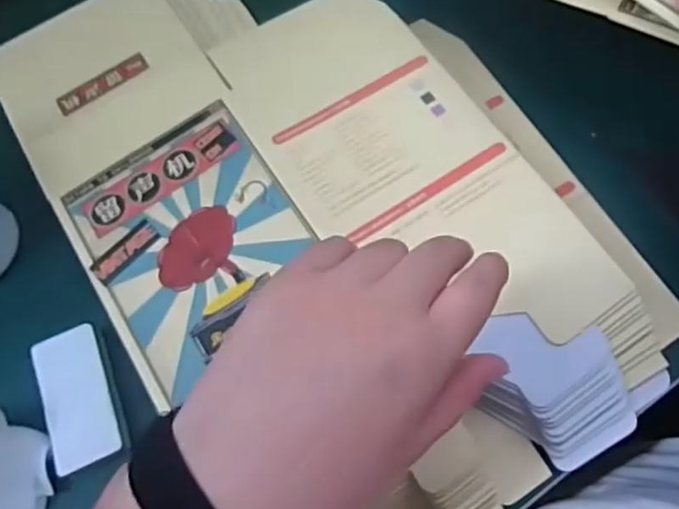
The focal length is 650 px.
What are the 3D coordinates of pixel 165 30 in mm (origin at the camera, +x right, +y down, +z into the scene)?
(-133, -178, 529)

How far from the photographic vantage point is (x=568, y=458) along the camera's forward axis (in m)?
0.410

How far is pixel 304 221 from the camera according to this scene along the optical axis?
1.453 ft

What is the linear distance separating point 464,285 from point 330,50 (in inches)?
11.53

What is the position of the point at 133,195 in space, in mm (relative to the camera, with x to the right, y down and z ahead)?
(-137, -43, 476)

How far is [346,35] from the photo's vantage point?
1.622ft

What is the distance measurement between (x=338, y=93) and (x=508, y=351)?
0.224 metres

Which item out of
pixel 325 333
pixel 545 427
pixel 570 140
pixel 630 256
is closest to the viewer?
pixel 325 333

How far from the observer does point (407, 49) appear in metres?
0.492

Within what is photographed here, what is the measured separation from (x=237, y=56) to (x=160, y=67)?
63mm

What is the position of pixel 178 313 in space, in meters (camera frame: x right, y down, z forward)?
(-0.098, 0.035, 0.441)

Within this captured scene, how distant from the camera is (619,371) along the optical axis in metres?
0.407

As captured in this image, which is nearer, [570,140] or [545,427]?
[545,427]

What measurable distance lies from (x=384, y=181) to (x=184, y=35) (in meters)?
0.207

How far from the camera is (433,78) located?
476 mm

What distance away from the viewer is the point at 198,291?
0.442 meters

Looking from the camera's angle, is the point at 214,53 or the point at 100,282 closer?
the point at 100,282

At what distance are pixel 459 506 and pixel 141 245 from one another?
0.867ft

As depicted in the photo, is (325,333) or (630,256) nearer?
(325,333)

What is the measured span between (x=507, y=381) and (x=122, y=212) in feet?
0.923

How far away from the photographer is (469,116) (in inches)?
18.28

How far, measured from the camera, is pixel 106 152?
501 millimetres

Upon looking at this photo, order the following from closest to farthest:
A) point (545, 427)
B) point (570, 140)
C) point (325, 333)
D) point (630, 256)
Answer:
point (325, 333)
point (545, 427)
point (630, 256)
point (570, 140)
